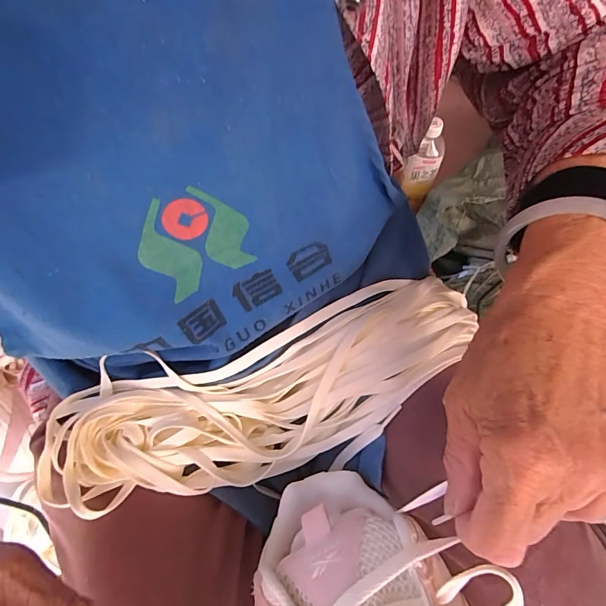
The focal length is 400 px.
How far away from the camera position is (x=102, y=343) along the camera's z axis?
229 millimetres

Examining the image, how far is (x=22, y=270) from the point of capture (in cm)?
19.3

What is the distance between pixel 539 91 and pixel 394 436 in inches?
9.23

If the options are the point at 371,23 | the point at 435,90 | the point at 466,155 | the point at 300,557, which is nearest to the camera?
the point at 371,23

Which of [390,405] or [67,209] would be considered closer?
[67,209]

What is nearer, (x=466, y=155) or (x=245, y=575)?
(x=245, y=575)

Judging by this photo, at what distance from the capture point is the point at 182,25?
0.519ft

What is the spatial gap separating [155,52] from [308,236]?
0.428 ft

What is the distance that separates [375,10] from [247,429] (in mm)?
256

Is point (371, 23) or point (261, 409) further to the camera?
point (261, 409)

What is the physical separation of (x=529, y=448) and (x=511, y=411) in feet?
0.051

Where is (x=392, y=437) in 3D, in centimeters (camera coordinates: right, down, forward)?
(6.1, 9.2, 27.3)

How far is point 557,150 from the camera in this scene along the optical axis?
20.9 cm

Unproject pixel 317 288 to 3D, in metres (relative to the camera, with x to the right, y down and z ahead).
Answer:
(0.010, -0.010, 0.274)

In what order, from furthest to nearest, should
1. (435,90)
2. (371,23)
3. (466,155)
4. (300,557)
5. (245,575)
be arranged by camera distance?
(466,155) → (435,90) → (245,575) → (300,557) → (371,23)

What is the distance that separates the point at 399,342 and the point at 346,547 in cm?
13.3

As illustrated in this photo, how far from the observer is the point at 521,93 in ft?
0.852

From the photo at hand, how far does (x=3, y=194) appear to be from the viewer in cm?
17.8

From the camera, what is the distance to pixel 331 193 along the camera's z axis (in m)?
0.244

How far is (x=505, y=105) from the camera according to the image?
0.275 m

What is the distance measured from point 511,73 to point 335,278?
0.179 m

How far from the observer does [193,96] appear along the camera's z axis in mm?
180

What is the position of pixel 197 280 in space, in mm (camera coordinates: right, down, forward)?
(-65, -14, 247)
